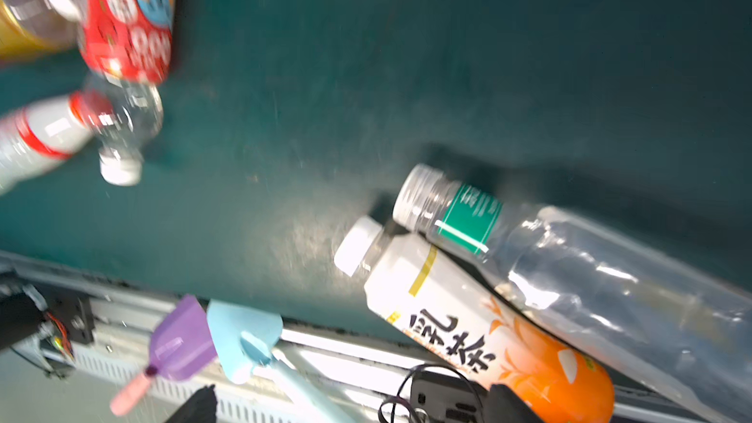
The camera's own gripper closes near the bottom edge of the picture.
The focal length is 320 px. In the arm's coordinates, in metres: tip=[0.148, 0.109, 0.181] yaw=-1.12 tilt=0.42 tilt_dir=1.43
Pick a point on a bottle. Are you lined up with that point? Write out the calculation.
Bottle: at (425, 294)
Spot straight below the gripper: (408, 260)
Offset right in the picture ≈ 0.012 m
Offset up in the picture ≈ -0.018 m
Picture right, in the arm's axes = (cos(yaw), sin(yaw)) = (cos(-1.12), sin(-1.12)) = (0.436, -0.900)
Picture up, in the arm's axes = (-sin(yaw), cos(yaw)) = (0.900, 0.436)
Move = offset right * picture right + offset up * picture up = 0.012 * (0.436, -0.900) + (-0.018) * (0.900, 0.436) = (-0.011, -0.019) m
Target = tip + move = (0.148, 0.109) + (-0.011, -0.019) = (0.137, 0.090) m
Length of the move = sqrt((-0.011)^2 + (-0.019)^2) = 0.022 m
Lined up (within 0.02 m)? 0.022 >= 0.02, so no
